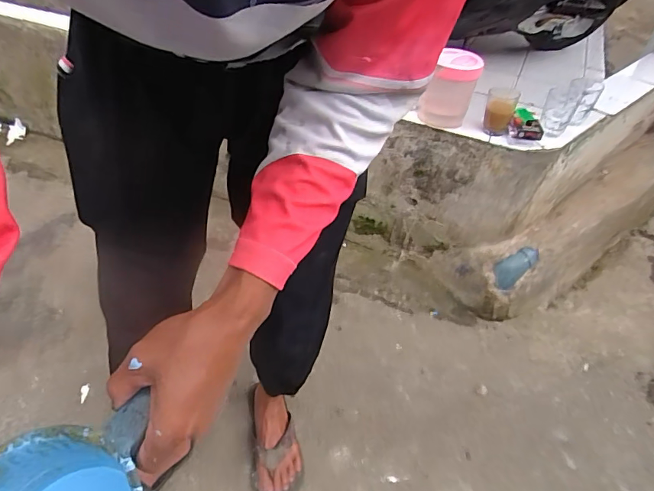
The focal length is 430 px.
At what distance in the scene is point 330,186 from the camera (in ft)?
1.159

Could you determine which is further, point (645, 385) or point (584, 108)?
point (645, 385)

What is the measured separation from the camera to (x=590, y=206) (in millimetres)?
1316

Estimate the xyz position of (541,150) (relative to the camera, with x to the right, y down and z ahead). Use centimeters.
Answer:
(49.4, -21.9, 99.4)

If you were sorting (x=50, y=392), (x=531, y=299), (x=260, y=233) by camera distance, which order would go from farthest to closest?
(x=531, y=299) → (x=50, y=392) → (x=260, y=233)

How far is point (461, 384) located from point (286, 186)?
93.4 cm

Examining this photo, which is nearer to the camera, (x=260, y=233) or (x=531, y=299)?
(x=260, y=233)

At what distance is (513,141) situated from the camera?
988 mm

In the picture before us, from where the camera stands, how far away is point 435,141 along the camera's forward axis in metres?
1.075

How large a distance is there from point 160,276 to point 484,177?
2.673 feet

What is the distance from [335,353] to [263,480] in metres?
0.366

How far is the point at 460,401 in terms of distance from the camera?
105.7 cm

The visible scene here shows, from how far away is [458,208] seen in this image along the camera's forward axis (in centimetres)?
115.7

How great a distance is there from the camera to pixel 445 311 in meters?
1.271

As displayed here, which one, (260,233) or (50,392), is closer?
(260,233)

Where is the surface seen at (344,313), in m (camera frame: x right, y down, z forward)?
(0.049, 0.197, 1.240)

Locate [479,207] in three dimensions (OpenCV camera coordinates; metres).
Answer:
(0.397, -0.098, 1.122)

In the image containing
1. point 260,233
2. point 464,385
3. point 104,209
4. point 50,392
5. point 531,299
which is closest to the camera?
point 260,233

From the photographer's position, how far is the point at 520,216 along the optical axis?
1.145m

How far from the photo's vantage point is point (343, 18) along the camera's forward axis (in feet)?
1.019

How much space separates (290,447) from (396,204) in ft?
2.286

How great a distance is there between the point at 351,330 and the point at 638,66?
134.8cm

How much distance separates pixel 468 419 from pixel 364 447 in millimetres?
259
